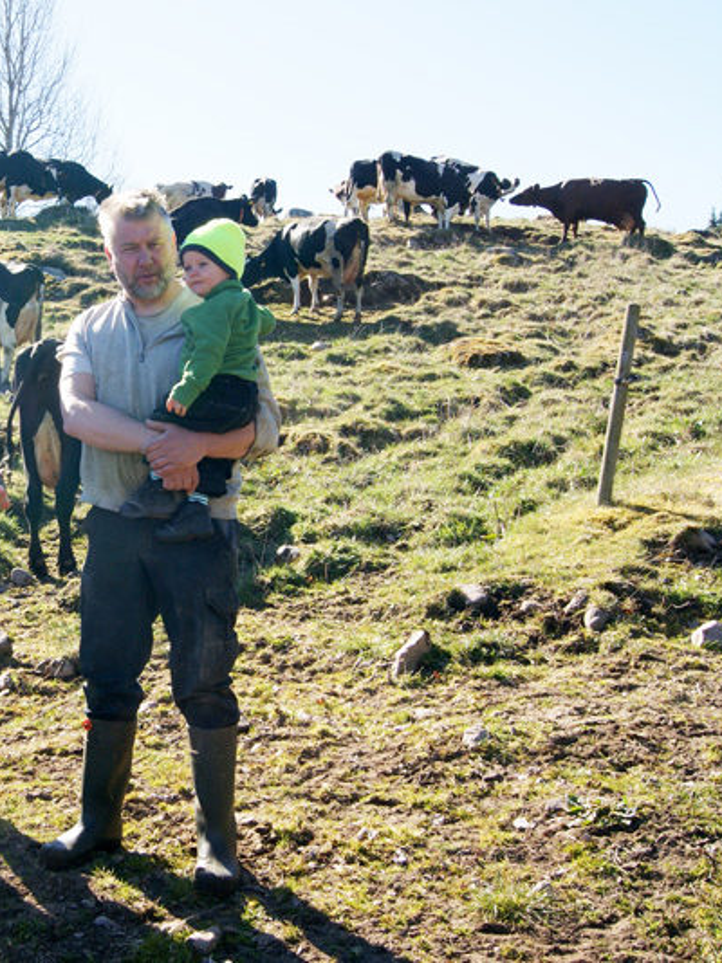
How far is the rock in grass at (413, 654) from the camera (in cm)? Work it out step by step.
Endpoints: (429, 634), (392, 677)
Physical size ≈ 30.3 cm
Size in pixels = √((429 − 392)² + (677 − 634)²) = 57 px
Focal length ≈ 1020 px
Depth = focal length × physical size / size in pixels = 1020 × 30.3 / 57 = 542.2 cm
